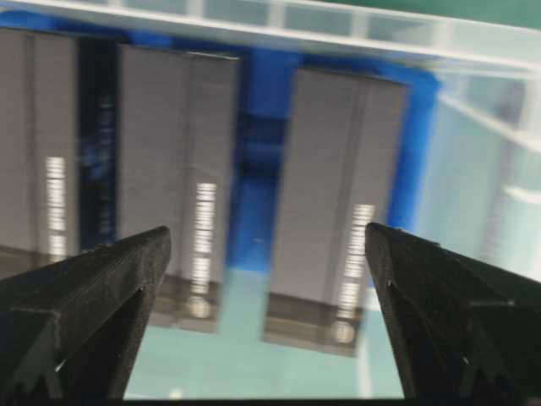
From this vantage point, how far off is pixel (144,238)?
Answer:
14.1cm, roughly.
Depth estimate for pixel (412,319), please.
Answer:
Looks like 12.8cm.
How far does the camera sit from pixel (468,311)?
Answer:
I'd say 9.2cm.
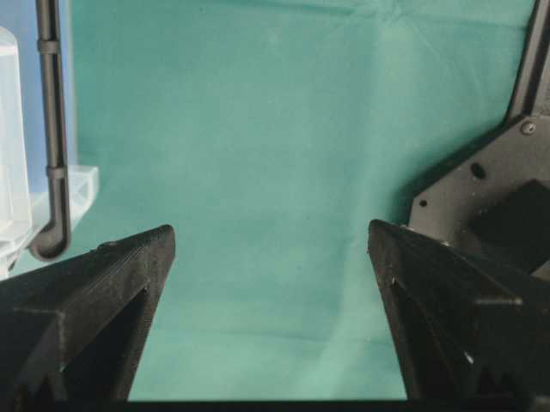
From this vantage point, how far off is pixel (472,178)?
Answer:
35.6cm, roughly.
Depth estimate for pixel (245,305), please.
Answer:
Looks like 41.2cm.
How far does the camera sit from pixel (520,139)?
Answer:
I'd say 34.4cm.
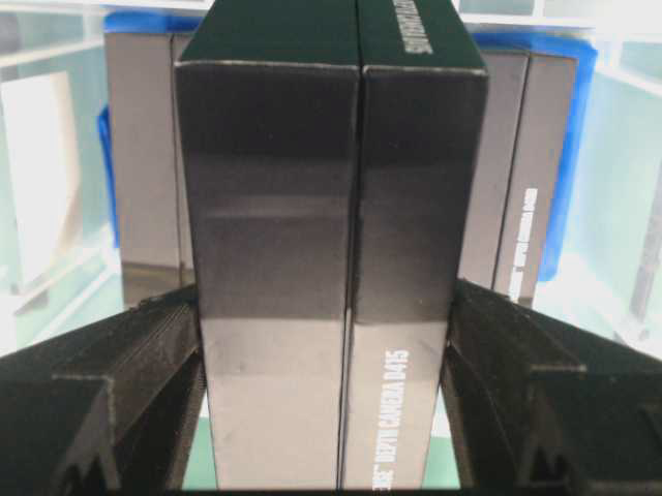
From this vantage point, how far off is pixel (516,279)?
Answer:
33.2cm, roughly.
Depth estimate for pixel (391,283), please.
Answer:
Looks like 13.1cm.
How far does the camera sit from pixel (540,383)?
Answer:
I'd say 9.0cm.
